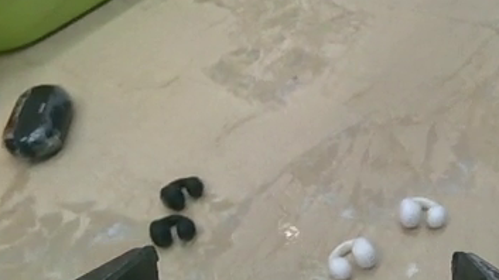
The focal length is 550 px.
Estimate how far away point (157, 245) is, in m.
0.32
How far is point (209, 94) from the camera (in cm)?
41.7
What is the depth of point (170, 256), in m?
0.32
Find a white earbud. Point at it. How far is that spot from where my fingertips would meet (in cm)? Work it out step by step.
Where the fingertips would meet: at (302, 266), depth ≈ 14.8 cm
White earbud: at (413, 207), depth ≈ 32.2 cm
Ahead = object depth - fingertip depth = 32.2 - 14.8 = 17.4 cm
Right of the fingertips ≈ 5.5 cm
Down from the fingertips ≈ -0.6 cm
Total distance = sqrt(ahead^2 + right^2 + down^2) = sqrt(17.4^2 + 5.5^2 + (-0.6)^2) = 18.3 cm
